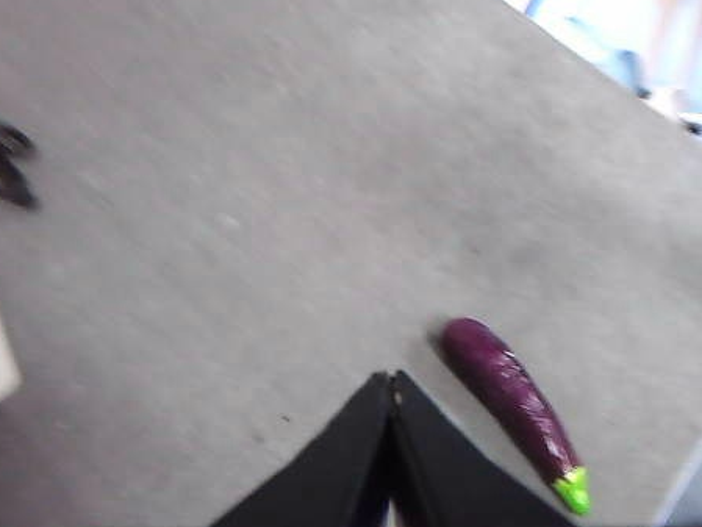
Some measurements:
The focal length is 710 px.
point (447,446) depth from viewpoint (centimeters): 9.8
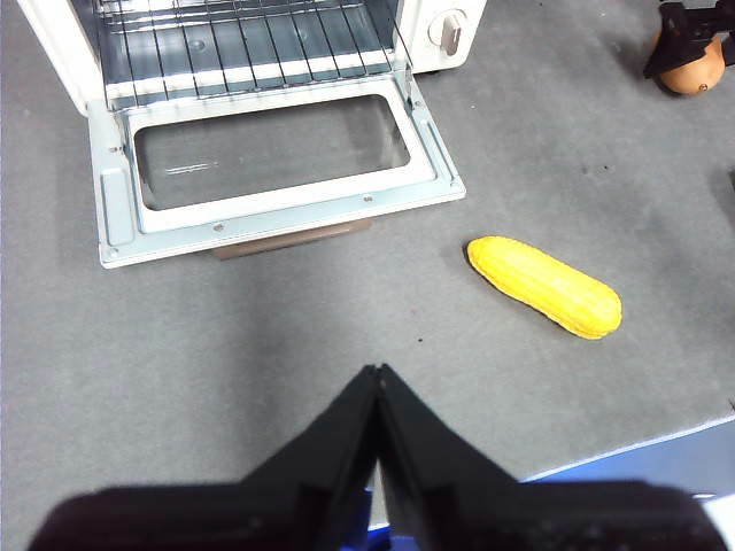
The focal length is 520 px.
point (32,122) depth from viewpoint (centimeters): 48.2
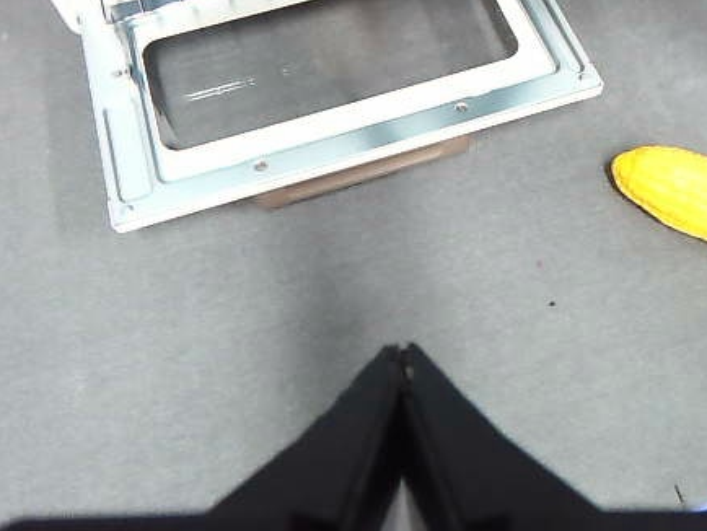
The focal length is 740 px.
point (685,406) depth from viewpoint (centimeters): 39.9
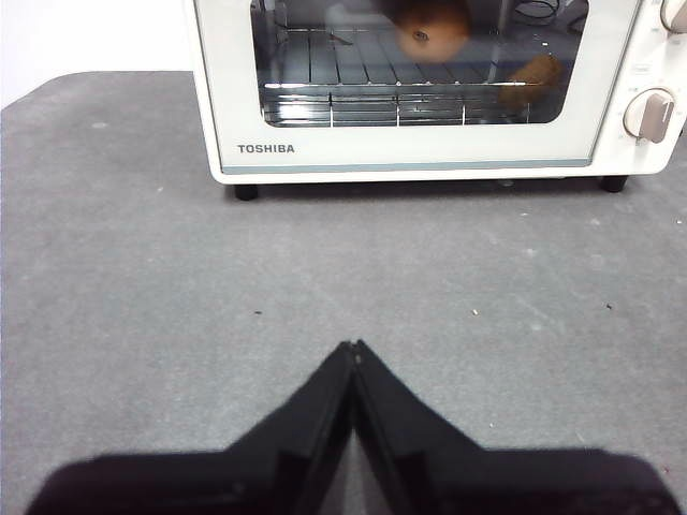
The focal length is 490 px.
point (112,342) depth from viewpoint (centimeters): 27.9
